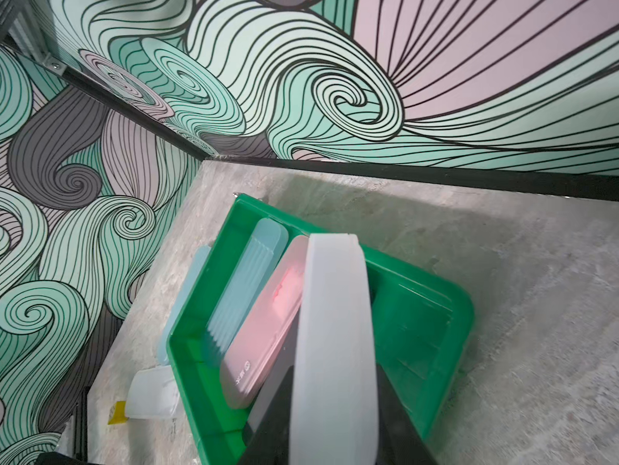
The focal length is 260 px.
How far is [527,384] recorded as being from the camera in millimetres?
166

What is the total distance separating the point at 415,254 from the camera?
0.251 meters

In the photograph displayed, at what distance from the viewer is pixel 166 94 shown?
0.529 meters

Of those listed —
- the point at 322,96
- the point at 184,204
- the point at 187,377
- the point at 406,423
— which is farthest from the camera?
the point at 184,204

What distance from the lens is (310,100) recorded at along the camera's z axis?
1.043ft

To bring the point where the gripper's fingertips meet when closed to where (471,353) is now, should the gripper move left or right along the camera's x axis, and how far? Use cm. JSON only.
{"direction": "right", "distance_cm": 11.7}

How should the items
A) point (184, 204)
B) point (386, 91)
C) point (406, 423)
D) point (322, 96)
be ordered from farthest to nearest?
1. point (184, 204)
2. point (322, 96)
3. point (386, 91)
4. point (406, 423)

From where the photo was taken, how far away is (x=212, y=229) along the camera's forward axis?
608 mm

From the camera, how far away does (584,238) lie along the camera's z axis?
0.169 metres

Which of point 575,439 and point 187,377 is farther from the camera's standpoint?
point 187,377

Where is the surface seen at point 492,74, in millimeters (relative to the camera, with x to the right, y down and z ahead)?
(131, -105, 175)

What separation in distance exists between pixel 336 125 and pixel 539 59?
215 millimetres

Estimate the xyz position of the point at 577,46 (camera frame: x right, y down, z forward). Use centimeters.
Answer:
(15.2, -9.8, 13.5)

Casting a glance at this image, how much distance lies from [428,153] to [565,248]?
0.152m

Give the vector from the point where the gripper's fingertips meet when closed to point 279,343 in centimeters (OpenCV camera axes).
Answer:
(-4.3, 7.7, 23.0)

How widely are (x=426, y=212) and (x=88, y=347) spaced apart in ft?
3.226

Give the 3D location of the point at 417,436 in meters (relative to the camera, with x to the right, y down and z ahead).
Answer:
(0.027, 0.047, 0.063)

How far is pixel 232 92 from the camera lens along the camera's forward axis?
0.400 metres

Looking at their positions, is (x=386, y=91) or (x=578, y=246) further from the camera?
(x=386, y=91)

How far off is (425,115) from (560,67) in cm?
10.2

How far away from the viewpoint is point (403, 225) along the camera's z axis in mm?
272

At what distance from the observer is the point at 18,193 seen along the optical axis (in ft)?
2.151

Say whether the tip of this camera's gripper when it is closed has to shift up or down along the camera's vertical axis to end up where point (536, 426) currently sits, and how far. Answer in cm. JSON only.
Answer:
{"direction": "down", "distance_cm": 6.6}

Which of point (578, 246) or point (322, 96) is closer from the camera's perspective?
point (578, 246)

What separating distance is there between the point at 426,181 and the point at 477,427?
20.9 cm

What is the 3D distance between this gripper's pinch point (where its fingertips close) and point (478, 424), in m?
0.158

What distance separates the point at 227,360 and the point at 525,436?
0.336 m
